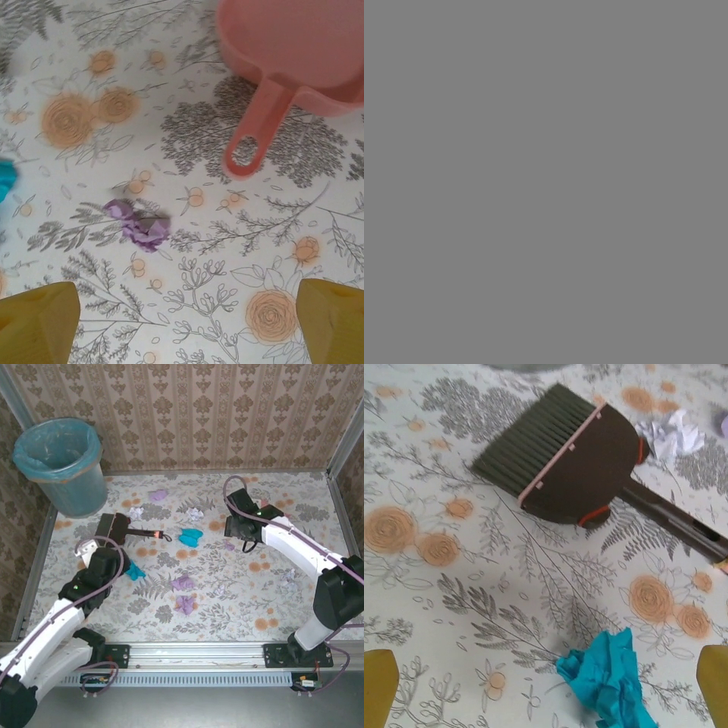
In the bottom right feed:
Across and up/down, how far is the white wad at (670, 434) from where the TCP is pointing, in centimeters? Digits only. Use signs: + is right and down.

(12.2, -4.7)

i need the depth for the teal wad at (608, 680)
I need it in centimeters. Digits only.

19.5

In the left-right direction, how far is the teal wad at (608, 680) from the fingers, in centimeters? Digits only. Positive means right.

4.2

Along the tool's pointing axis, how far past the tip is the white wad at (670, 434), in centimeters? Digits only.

24.0

